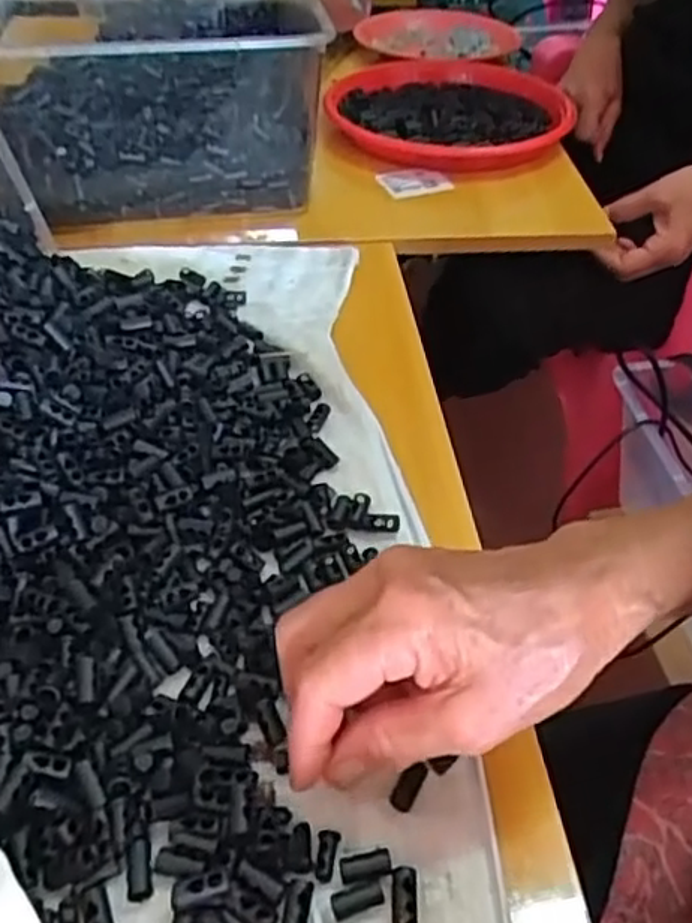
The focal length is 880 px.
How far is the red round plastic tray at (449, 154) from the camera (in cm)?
86.9
